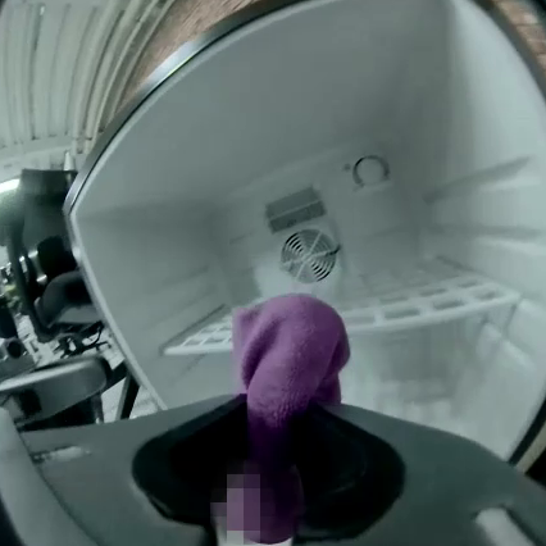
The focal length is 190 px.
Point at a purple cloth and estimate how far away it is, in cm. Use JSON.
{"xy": [291, 350], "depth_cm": 8.8}
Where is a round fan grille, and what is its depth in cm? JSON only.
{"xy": [309, 250], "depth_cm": 27.1}
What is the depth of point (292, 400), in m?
0.08
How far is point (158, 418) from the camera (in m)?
0.06
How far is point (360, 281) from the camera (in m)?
0.25
